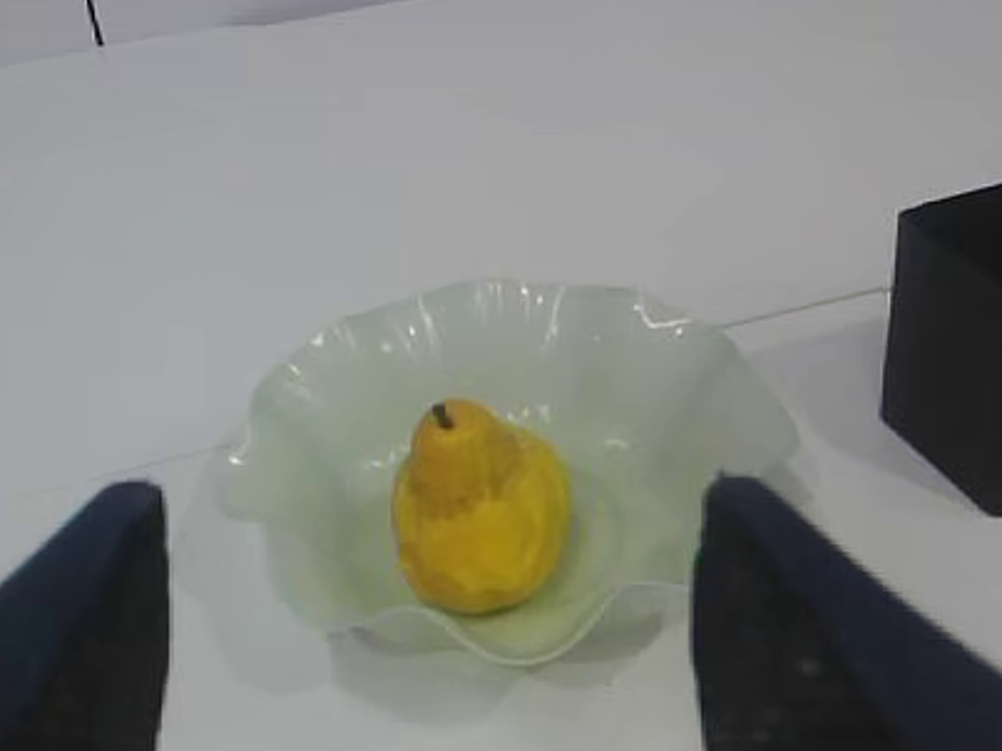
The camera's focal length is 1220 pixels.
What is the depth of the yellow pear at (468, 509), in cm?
44.9
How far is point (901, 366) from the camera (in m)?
0.512
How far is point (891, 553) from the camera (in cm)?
47.0
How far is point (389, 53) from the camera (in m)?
0.986
